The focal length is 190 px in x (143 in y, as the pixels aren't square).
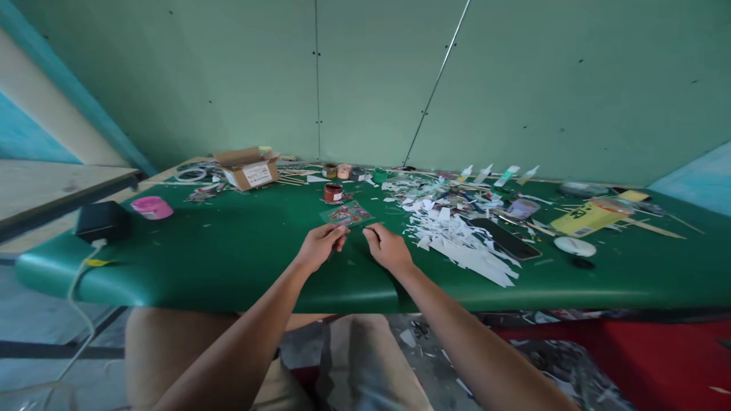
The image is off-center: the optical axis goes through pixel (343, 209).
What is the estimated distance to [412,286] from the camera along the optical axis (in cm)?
29.9

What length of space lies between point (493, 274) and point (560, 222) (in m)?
0.311

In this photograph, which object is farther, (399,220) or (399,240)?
(399,220)

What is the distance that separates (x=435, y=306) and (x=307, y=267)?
20.5 cm

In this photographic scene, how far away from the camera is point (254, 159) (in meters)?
0.589

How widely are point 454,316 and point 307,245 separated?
255 millimetres

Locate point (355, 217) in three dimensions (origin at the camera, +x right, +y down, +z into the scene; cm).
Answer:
(3.1, 2.9, 49.0)

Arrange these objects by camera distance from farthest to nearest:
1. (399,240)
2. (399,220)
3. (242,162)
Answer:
(242,162) → (399,220) → (399,240)

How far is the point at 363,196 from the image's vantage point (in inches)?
23.09

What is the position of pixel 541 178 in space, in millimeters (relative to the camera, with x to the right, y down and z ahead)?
(924, -191, 867)

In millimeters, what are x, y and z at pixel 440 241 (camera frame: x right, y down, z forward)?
(226, 99, 434)

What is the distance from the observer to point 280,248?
39.8 centimetres

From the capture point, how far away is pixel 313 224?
46.1cm

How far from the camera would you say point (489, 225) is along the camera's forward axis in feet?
1.641

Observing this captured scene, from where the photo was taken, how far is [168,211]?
442 mm

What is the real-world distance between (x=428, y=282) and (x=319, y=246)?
19.8cm

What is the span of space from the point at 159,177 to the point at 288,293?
688 millimetres

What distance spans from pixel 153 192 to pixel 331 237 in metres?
0.565

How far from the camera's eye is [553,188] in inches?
30.25

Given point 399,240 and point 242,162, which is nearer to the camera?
point 399,240

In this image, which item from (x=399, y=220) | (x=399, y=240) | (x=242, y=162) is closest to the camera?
(x=399, y=240)

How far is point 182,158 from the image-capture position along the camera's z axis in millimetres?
913
